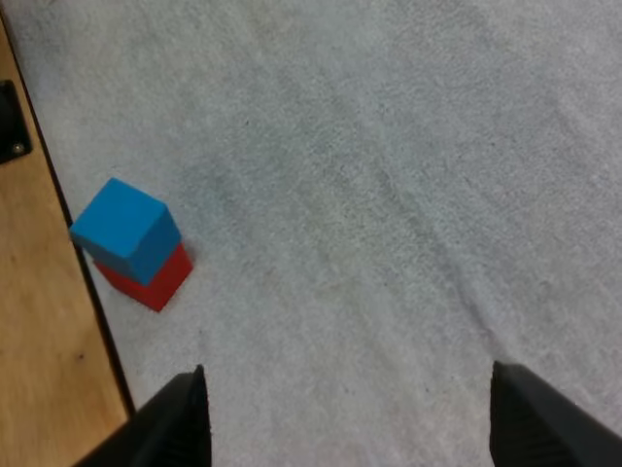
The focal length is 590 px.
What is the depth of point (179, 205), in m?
0.424
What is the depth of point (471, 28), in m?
0.485
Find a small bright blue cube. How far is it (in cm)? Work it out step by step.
Pixel: (126, 229)
Edge pixels: (90, 202), (166, 259)
Size in the image = sqrt((166 - 90)^2 + (259 - 202)^2) = 95 px
Actual size ≈ 5.3 cm
Distance = focal length * actual size / size in the image = 590 * 5.3 / 95 = 32.9 cm
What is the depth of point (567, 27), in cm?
48.2
